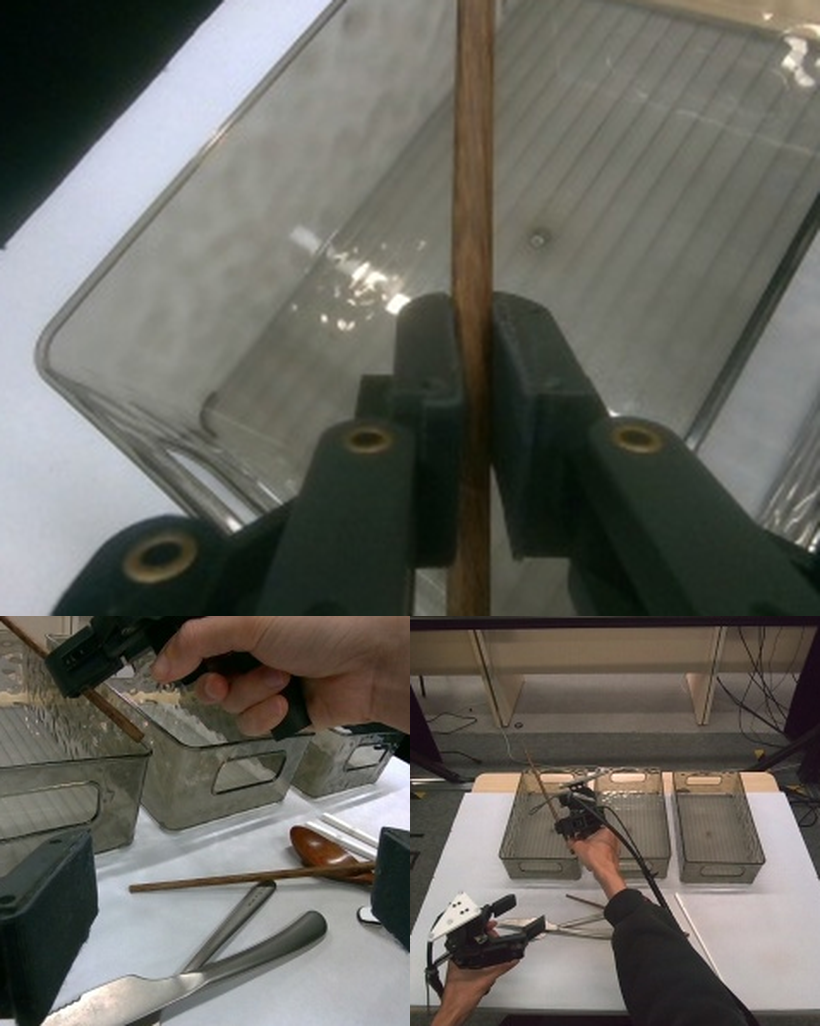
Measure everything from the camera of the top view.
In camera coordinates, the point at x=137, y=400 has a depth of two hundred millimetres.
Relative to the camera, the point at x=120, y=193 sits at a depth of two hundred ninety-seven millimetres.
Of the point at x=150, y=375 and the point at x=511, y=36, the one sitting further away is the point at x=511, y=36.
